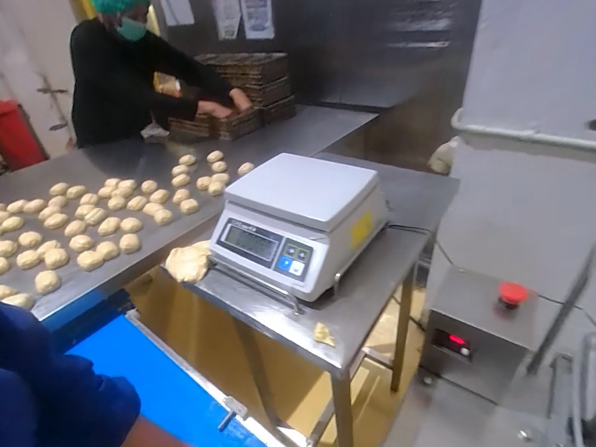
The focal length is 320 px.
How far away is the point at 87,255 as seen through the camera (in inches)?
31.24

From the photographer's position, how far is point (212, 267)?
625 mm

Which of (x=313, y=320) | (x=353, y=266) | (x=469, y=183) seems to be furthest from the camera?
(x=469, y=183)

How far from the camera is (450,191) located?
801 millimetres

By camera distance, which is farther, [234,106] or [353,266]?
[234,106]

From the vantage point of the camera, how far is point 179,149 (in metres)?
1.60

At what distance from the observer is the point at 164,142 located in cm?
163.0

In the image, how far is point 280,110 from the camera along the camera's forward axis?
1496mm

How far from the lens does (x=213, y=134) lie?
59.18 inches

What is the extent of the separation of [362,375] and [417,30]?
1.36m

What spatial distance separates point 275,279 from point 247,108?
1.18 meters

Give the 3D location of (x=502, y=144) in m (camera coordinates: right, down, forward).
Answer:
(0.560, -0.216, 0.887)

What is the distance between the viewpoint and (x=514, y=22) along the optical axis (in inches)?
28.41

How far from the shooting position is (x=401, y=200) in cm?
85.5

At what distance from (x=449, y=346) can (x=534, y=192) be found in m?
0.61

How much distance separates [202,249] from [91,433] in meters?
0.36

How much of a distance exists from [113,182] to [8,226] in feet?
1.03

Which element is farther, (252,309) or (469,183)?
(469,183)

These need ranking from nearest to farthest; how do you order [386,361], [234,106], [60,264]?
[60,264] → [386,361] → [234,106]

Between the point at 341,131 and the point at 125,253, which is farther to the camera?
the point at 341,131

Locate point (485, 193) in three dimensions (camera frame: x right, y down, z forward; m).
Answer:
(0.586, -0.094, 1.014)

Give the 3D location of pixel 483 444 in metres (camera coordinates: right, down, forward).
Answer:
(0.312, 0.372, 0.545)

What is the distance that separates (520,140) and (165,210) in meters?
1.00
